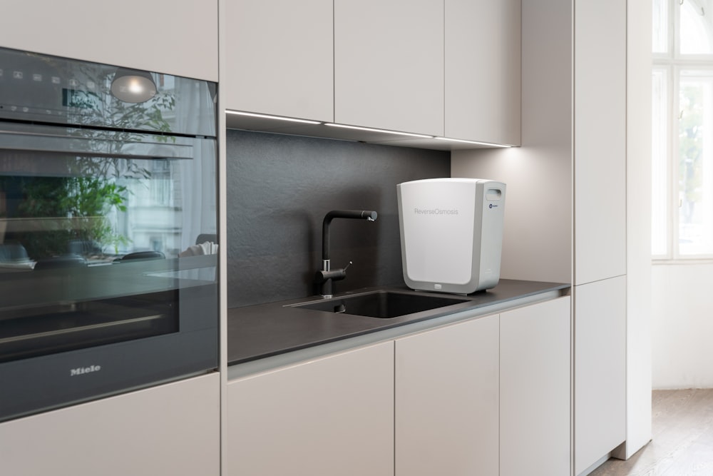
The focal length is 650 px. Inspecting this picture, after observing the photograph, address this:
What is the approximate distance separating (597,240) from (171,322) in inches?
89.4

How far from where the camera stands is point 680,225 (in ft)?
15.3

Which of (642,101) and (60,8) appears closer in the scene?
(60,8)

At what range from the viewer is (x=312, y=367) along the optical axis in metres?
1.55

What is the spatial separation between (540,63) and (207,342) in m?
2.15

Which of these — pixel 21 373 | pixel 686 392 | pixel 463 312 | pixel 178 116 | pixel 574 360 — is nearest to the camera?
pixel 21 373

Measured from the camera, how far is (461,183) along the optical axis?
94.8 inches

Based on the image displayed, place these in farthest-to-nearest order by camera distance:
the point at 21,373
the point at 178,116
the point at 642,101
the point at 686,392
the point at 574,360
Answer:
the point at 686,392
the point at 642,101
the point at 574,360
the point at 178,116
the point at 21,373

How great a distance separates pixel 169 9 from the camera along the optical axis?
1197mm

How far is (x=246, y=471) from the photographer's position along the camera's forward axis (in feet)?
4.58

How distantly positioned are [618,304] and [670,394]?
168 cm

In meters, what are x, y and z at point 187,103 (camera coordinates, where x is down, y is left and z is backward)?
(-0.26, 0.32, -1.24)

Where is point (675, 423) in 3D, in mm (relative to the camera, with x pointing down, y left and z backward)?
(1085, -1867, -3779)

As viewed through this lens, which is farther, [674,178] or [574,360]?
[674,178]

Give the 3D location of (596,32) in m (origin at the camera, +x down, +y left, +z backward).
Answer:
(-0.94, -1.09, -2.95)

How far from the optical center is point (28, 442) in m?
1.02

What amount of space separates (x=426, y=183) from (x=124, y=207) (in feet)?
4.88

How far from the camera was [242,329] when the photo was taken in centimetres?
173

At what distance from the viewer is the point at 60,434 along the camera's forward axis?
1056 mm

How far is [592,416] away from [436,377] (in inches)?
52.8

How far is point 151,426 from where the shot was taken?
118 cm

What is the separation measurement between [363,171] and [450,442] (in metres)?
1.12
